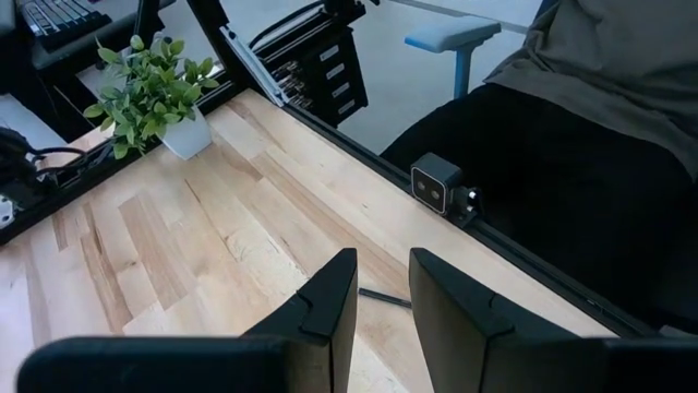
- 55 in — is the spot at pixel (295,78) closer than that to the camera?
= Yep
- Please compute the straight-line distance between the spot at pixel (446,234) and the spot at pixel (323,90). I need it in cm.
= 47.0
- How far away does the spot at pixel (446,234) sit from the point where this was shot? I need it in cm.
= 34.7
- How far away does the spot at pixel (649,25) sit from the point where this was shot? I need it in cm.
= 50.0
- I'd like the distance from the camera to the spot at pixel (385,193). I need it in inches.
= 15.6
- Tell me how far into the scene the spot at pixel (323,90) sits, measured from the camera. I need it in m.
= 0.712
